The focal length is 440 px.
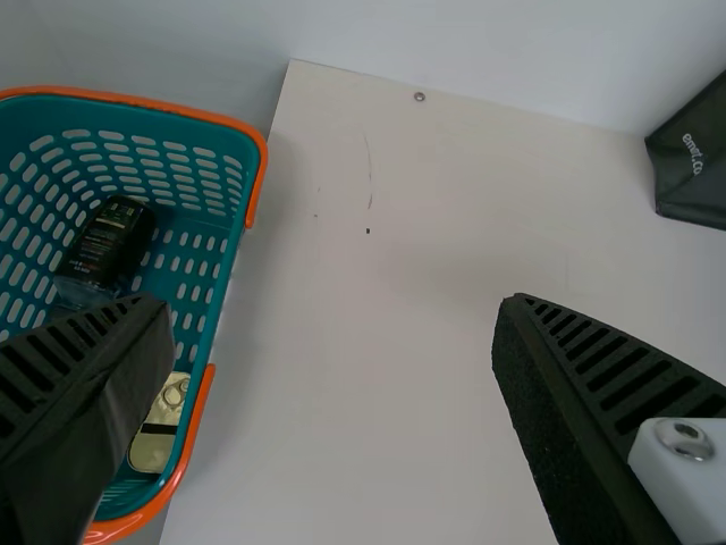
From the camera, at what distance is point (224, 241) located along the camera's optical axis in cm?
59.9

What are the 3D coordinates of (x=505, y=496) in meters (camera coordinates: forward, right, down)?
(0.392, 0.127, 0.206)

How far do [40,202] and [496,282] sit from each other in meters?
0.50

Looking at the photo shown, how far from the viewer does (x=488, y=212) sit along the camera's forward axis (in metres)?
0.51

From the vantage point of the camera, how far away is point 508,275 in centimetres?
48.2

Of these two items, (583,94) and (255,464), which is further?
(583,94)

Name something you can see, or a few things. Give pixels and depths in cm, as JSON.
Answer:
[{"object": "bottle", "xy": [108, 239], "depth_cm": 50.8}]

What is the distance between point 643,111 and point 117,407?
0.67m

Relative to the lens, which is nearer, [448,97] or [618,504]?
[618,504]

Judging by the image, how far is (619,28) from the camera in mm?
475

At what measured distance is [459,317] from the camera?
0.45m

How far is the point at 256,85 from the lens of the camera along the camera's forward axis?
1.988ft

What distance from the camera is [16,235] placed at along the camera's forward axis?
0.45 metres

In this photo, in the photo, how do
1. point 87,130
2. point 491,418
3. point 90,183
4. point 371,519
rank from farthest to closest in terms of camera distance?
point 90,183
point 87,130
point 491,418
point 371,519

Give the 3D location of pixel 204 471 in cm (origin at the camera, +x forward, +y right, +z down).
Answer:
(36.5, -13.1, 17.1)

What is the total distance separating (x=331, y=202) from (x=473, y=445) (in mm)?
282

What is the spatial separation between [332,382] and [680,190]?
0.46m

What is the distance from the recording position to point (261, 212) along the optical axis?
46.8 cm
